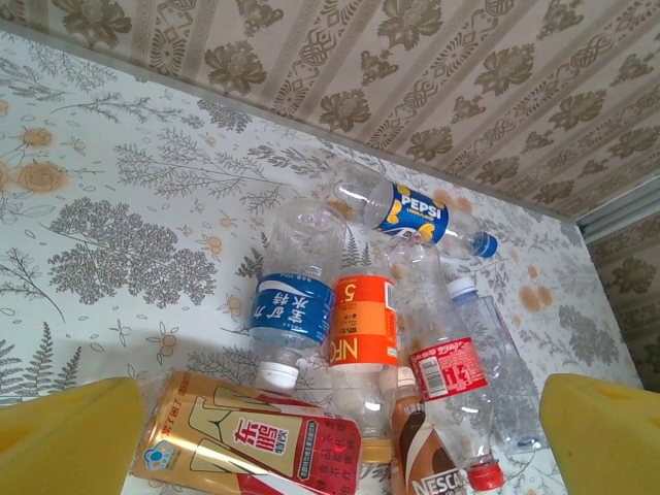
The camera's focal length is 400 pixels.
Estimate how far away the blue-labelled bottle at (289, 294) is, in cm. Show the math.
Real size ≈ 6.2 cm
Opposite edges: (257, 289), (333, 303)
Apparent size = √((333 − 257)² + (303 − 289)²) = 77 px
Depth = focal length × real size / apparent size = 400 × 6.2 / 77 = 32.2 cm
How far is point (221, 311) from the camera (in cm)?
33.7
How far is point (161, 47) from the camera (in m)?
0.418
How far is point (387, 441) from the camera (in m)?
0.312
